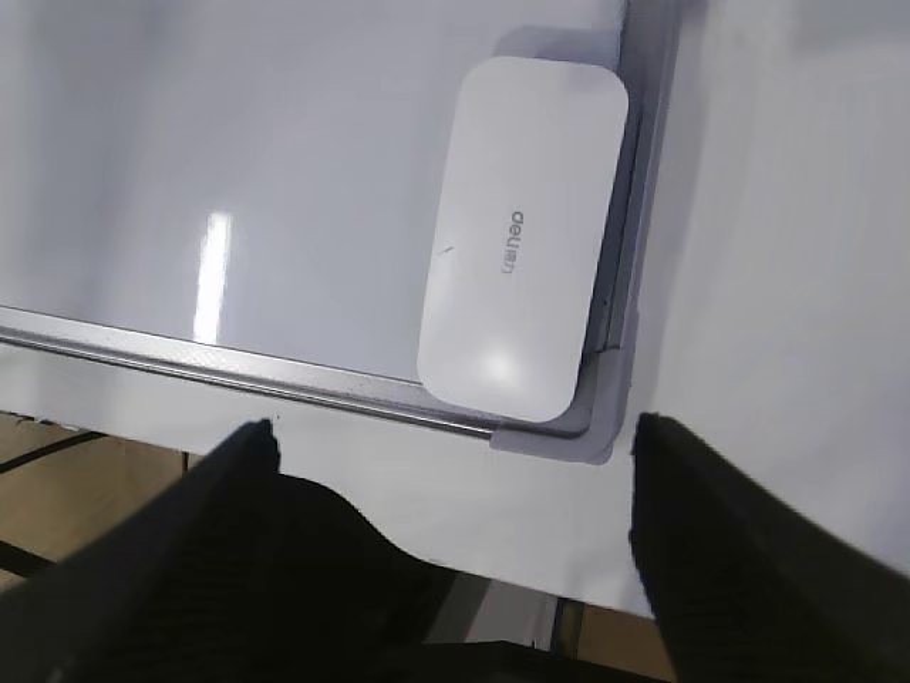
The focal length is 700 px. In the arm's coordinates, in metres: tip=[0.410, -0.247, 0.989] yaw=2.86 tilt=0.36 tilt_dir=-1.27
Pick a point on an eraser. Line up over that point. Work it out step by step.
Eraser: at (523, 235)
Where the gripper would land: (521, 337)
Error right in the image ≈ 0.001 m
Error up in the image ≈ 0.038 m
Image right, in the arm's axes = (cos(yaw), sin(yaw)) = (cos(2.86), sin(2.86)) = (-0.961, 0.278)
Image up, in the arm's axes = (-sin(yaw), cos(yaw)) = (-0.278, -0.961)
Move = error right × image right + error up × image up = 0.001 × (-0.961, 0.278) + 0.038 × (-0.278, -0.961) = (-0.012, -0.036) m
New position = tip + move = (0.410, -0.247) + (-0.012, -0.036) = (0.398, -0.283) m
Distance to move = √((-0.012)² + (-0.036)²) = 0.038 m
Lined up already (within 0.02 m)? 0.038 ≥ 0.02, so no
